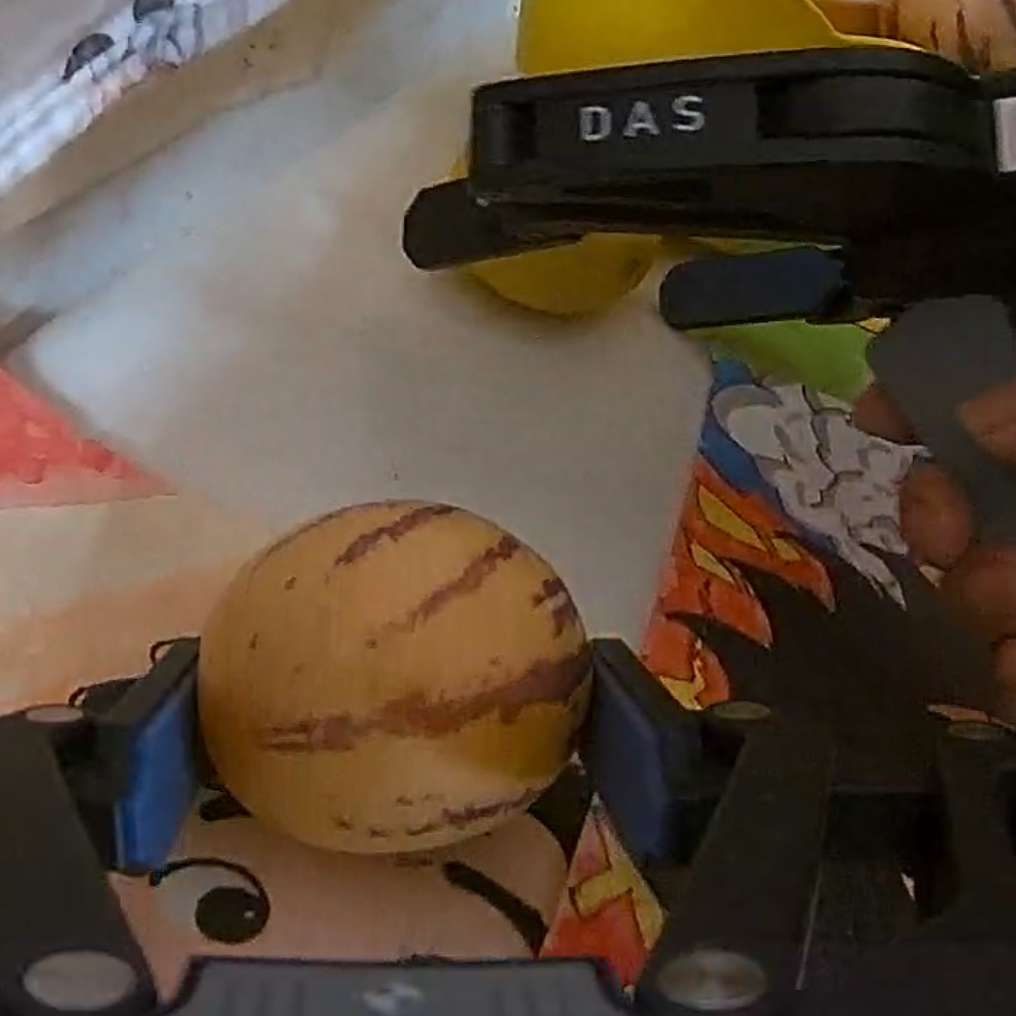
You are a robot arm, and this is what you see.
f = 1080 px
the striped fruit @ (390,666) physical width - 5 cm.
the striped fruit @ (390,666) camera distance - 12 cm.
